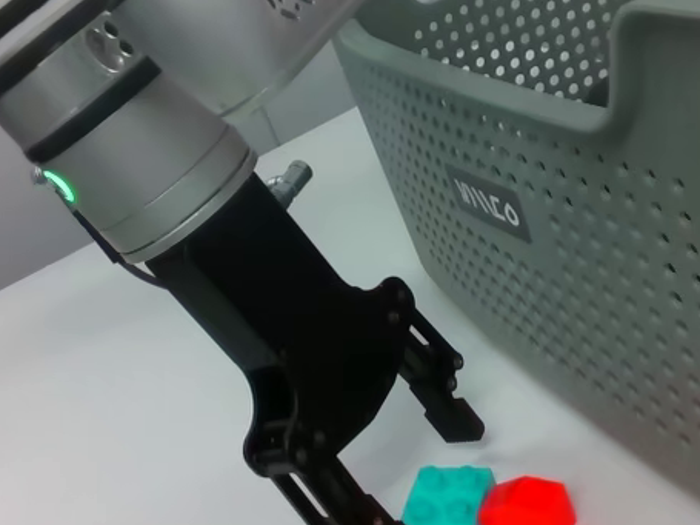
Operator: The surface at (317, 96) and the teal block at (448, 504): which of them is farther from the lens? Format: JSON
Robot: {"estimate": "surface at (317, 96)"}
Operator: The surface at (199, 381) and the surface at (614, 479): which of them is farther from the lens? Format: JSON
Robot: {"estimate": "surface at (199, 381)"}
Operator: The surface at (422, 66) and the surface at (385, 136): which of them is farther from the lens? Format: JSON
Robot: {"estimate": "surface at (385, 136)"}
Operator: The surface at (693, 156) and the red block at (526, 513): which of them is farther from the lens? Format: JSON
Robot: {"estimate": "red block at (526, 513)"}
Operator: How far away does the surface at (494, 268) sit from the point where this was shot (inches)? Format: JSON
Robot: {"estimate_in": 14.7}
